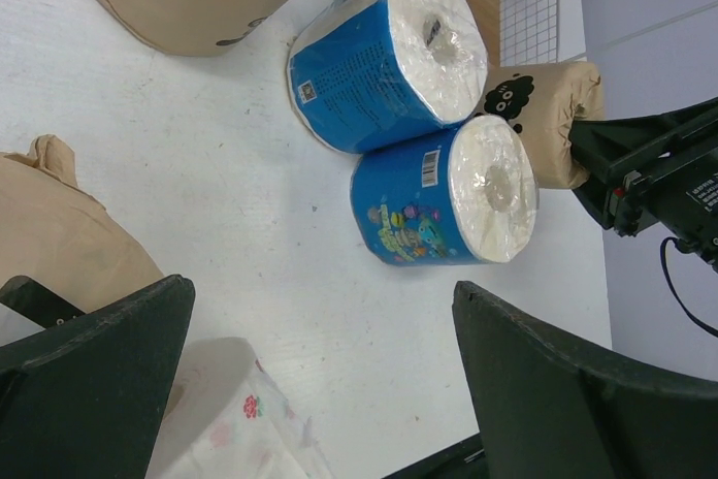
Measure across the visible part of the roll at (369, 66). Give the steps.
Physical size ≈ 14.1 cm
Edges: (290, 90), (479, 33)
Size in pixels = √((479 - 290)² + (90 - 33)²) = 197 px
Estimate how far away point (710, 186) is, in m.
0.313
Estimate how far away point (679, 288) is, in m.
0.662
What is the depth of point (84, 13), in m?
0.252
